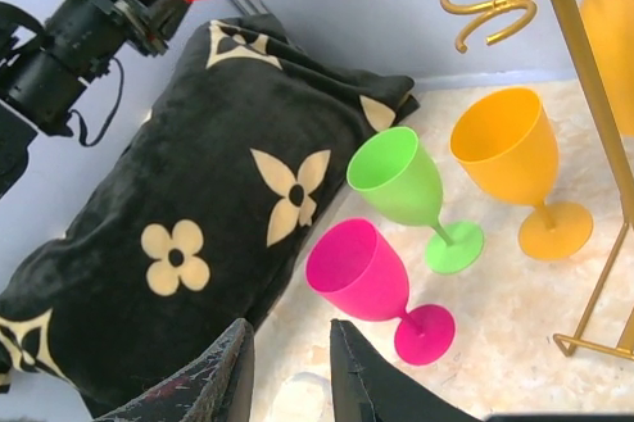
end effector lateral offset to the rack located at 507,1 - Right: 9.3 centimetres.
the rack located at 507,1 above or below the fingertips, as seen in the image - Above.
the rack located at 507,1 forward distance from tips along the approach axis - 14.8 centimetres.
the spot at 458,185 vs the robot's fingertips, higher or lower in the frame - Higher.
